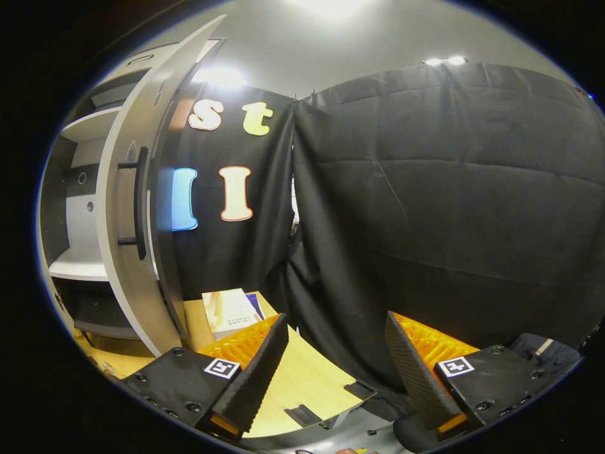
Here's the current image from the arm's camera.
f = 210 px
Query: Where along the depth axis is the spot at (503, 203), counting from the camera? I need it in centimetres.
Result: 34.7 centimetres from the camera.
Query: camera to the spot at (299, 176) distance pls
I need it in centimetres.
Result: Approximately 108.3 centimetres.
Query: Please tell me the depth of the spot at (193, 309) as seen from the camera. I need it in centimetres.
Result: Close to 70.5 centimetres.
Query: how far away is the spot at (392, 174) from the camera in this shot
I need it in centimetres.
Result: The depth is 63.5 centimetres.
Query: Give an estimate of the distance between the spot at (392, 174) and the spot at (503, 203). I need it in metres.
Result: 0.399 metres or so.
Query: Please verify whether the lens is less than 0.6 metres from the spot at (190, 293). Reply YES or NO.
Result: NO
